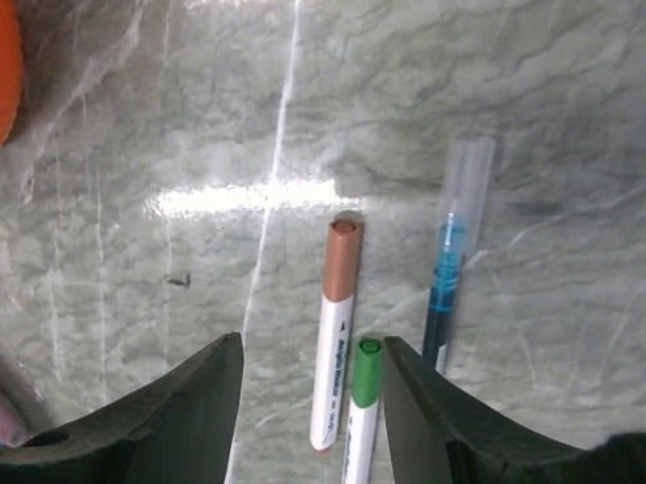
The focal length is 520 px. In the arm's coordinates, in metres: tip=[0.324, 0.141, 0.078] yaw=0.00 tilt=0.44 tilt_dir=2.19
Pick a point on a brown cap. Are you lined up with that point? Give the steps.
Brown cap: at (345, 233)
Going straight down, the gripper lands at: (353, 261)
Offset right in the picture ≈ -0.003 m
Offset up in the picture ≈ 0.011 m
Picture right, in the arm's axes = (cos(yaw), sin(yaw)) = (cos(0.00), sin(0.00)) = (1.000, 0.000)
Picture up, in the arm's axes = (-sin(yaw), cos(yaw)) = (0.000, 1.000)
Move = offset right · picture right + offset up · picture up = -0.003 · (1.000, 0.000) + 0.011 · (0.000, 1.000) = (-0.003, 0.011) m
Target = tip + move = (0.324, 0.141) + (-0.003, 0.011) = (0.321, 0.152) m
Distance to move = √((-0.003)² + 0.011²) = 0.011 m
Lined up (within 0.02 m)? 0.011 < 0.02, so yes
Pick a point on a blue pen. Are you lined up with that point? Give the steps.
Blue pen: at (467, 175)
Going straight down, the gripper lands at: (353, 261)
Offset right in the picture ≈ 0.038 m
Offset up in the picture ≈ 0.036 m
Picture right, in the arm's axes = (cos(yaw), sin(yaw)) = (cos(0.00), sin(0.00)) = (1.000, 0.000)
Picture up, in the arm's axes = (-sin(yaw), cos(yaw)) = (0.000, 1.000)
Move = offset right · picture right + offset up · picture up = 0.038 · (1.000, 0.000) + 0.036 · (0.000, 1.000) = (0.038, 0.036) m
Target = tip + move = (0.324, 0.141) + (0.038, 0.036) = (0.362, 0.177) m
Distance to move = √(0.038² + 0.036²) = 0.052 m
Lined up (within 0.02 m)? 0.052 ≥ 0.02, so no
